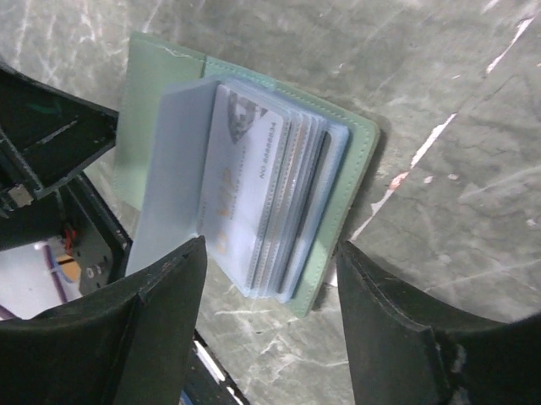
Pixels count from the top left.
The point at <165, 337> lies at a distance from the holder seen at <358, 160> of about 0.10 m.
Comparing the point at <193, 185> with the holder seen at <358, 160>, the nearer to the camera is the holder seen at <358, 160>.
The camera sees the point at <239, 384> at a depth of 0.25 m.
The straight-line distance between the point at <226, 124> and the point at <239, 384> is 0.18 m.
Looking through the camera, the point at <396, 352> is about 0.07 m away.
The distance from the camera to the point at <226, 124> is 0.17 m.
